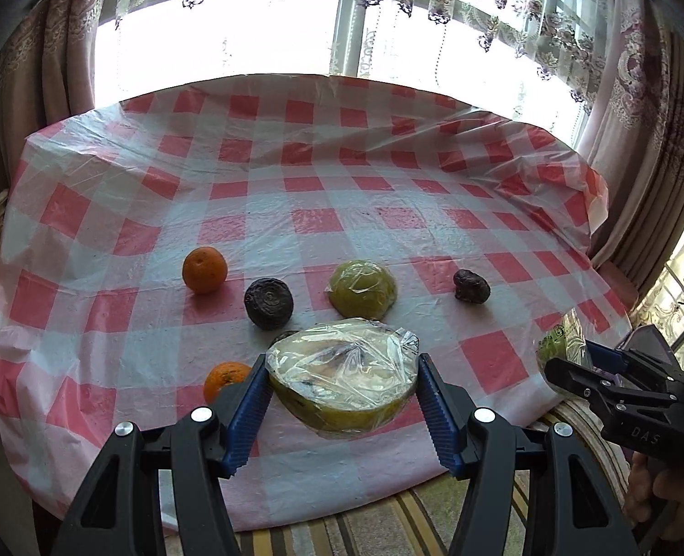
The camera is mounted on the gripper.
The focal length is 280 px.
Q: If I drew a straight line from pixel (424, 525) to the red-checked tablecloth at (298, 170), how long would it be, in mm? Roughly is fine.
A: 491
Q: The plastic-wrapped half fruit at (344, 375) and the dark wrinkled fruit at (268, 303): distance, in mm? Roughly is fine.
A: 120
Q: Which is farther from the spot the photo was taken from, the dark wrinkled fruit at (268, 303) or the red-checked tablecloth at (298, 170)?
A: red-checked tablecloth
